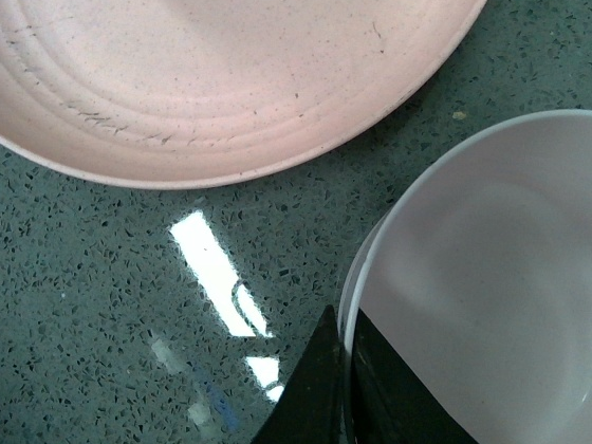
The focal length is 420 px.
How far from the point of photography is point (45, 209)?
6.55 inches

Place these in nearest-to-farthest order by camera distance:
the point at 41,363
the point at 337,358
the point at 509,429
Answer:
1. the point at 337,358
2. the point at 509,429
3. the point at 41,363

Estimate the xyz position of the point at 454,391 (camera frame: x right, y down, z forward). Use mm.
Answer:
(54, 57, 142)

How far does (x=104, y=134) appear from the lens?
15.6cm

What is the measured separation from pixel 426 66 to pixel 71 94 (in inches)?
5.17

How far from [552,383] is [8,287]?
20.3 centimetres

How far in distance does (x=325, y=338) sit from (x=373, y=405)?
16 millimetres

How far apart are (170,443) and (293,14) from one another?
0.550ft

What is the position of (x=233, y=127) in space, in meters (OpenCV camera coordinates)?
(-0.023, -0.035, 0.156)

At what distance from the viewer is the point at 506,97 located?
0.157 m

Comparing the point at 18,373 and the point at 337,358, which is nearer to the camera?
the point at 337,358

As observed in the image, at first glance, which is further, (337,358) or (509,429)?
(509,429)

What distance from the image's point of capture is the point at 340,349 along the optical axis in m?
0.086

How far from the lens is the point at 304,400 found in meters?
0.069

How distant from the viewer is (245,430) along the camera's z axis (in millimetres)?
151

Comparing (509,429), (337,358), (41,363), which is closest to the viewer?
(337,358)

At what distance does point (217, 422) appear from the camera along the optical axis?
152 mm

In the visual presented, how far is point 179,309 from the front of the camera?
15.7 centimetres

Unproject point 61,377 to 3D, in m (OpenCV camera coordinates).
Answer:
(-0.089, 0.059, 0.158)

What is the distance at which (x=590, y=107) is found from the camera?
0.153m

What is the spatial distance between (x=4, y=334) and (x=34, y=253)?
0.108 feet

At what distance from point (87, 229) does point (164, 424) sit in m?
0.079

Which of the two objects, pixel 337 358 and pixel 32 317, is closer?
pixel 337 358
